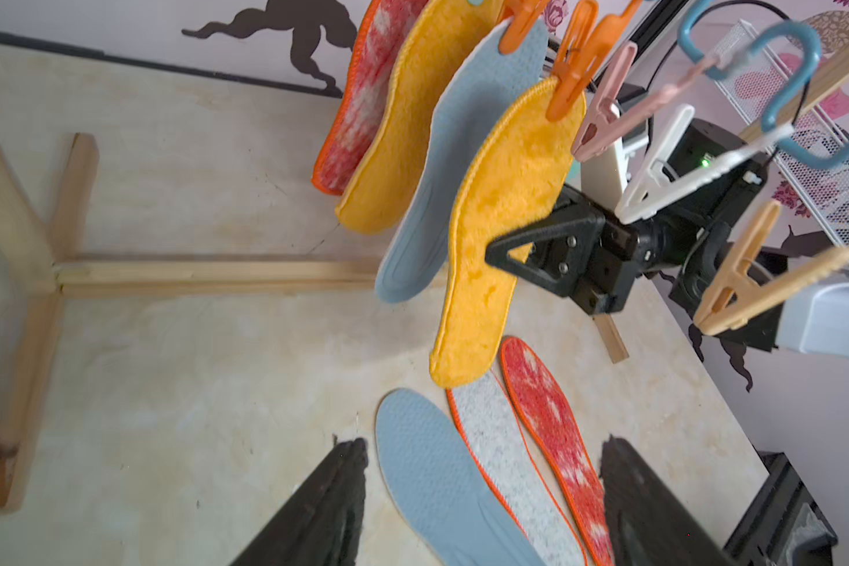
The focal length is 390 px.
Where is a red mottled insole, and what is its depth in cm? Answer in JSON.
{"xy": [540, 403], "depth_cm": 47.0}
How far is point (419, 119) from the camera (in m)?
0.28
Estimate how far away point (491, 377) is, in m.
0.45
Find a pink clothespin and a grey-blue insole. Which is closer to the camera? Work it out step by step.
Pink clothespin: at (602, 128), depth: about 23.1 cm
Grey-blue insole: at (444, 497), depth: about 35.4 cm
Compare the depths: 23.1 < 35.4
Answer: pink clothespin
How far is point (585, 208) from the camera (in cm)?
28.6
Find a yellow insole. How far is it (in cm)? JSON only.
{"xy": [451, 26], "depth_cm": 24.8}
